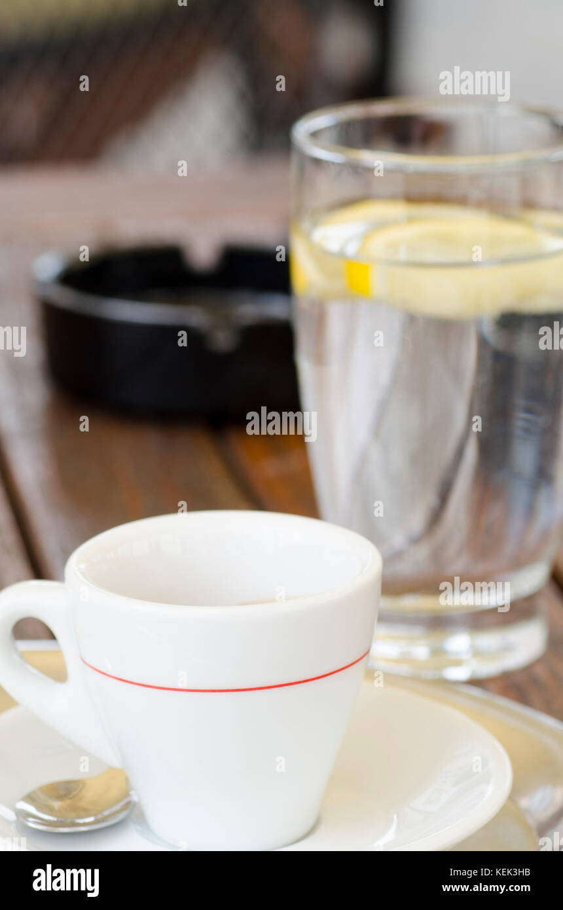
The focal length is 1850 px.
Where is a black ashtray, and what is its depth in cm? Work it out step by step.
Position in the image: (172, 331)
Endpoints: (44, 313), (292, 347)
Size in the image = sqrt((292 - 44)^2 + (347 - 313)^2) = 250 px
Real size: about 8.5 cm
Depth = focal length * real size / size in the image = 1850 * 8.5 / 250 = 62.9 cm
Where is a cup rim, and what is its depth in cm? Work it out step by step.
Position in the image: (234, 609)
Endpoints: (65, 569), (381, 566)
Size in the image = sqrt((381 - 65)^2 + (569 - 566)^2) = 316 px
Real size: about 6.5 cm
Depth = focal length * real size / size in the image = 1850 * 6.5 / 316 = 38.1 cm
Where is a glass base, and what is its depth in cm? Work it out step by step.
Position in the image: (458, 641)
Endpoints: (371, 649), (546, 634)
Size in the image = sqrt((546 - 371)^2 + (649 - 634)^2) = 176 px
Real size: about 4.7 cm
Depth = focal length * real size / size in the image = 1850 * 4.7 / 176 = 49.4 cm
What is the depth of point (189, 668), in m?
0.376
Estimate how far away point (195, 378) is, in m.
0.627
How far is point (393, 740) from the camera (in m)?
0.419
